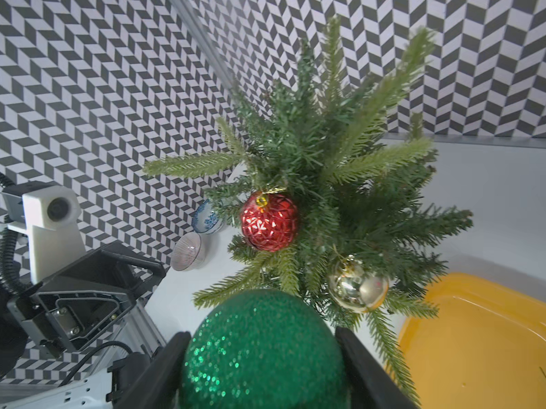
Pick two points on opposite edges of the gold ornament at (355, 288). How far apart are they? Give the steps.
Physical size ≈ 4.0 cm
Edge pixels: (345, 307), (365, 271)
Size in the image = √((365 − 345)² + (307 − 271)²) = 41 px
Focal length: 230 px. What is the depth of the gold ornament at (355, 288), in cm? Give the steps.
Depth = focal length × physical size ÷ size in the image = 230 × 4.0 ÷ 41 = 22.4 cm
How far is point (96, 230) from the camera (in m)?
0.646
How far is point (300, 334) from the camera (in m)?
0.068
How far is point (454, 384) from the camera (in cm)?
30.8
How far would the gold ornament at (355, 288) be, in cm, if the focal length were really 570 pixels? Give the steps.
Depth = focal length × physical size ÷ size in the image = 570 × 4.0 ÷ 41 = 55.6 cm
